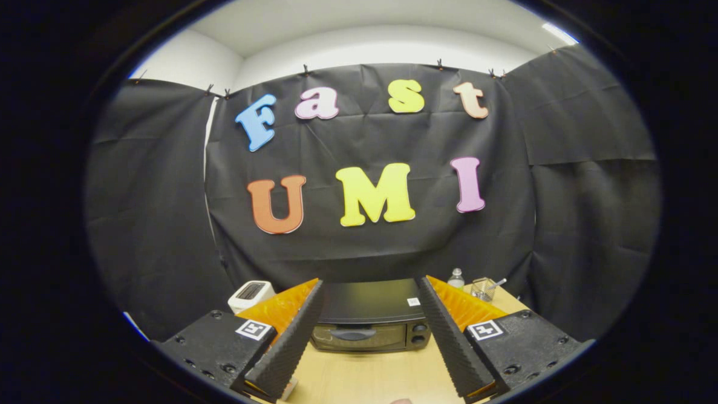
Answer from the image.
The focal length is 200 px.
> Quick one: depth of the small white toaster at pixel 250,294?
I'd say 54.5 cm.
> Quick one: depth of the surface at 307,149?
I'd say 88.1 cm.
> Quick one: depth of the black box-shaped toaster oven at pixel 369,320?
I'd say 39.0 cm.
